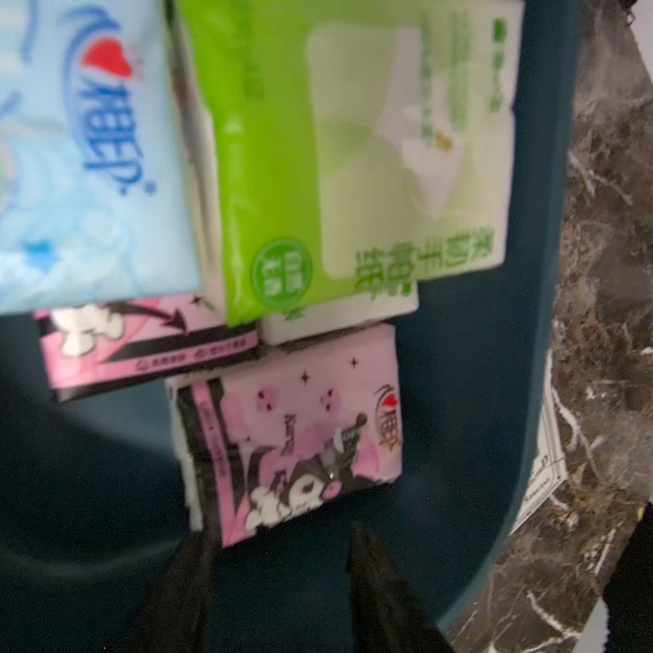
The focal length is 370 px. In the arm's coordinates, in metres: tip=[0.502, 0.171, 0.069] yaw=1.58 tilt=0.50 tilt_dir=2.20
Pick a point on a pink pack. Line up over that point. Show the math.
Pink pack: at (290, 447)
Where the gripper would land: (259, 511)
Error right in the picture ≈ 0.009 m
Error up in the picture ≈ 0.016 m
Picture right, in the arm's axes = (cos(yaw), sin(yaw)) = (cos(1.58), sin(1.58)) = (-0.009, 1.000)
Picture up, in the arm's axes = (-sin(yaw), cos(yaw)) = (-1.000, -0.009)
Move = error right * picture right + error up * picture up = 0.009 * (-0.009, 1.000) + 0.016 * (-1.000, -0.009) = (-0.016, 0.009) m
New position = tip + move = (0.502, 0.171) + (-0.016, 0.009) = (0.486, 0.180) m
Distance to move = sqrt((-0.016)^2 + 0.009^2) = 0.018 m
Lined up before moving (within 0.02 m)? 0.018 < 0.02, so yes
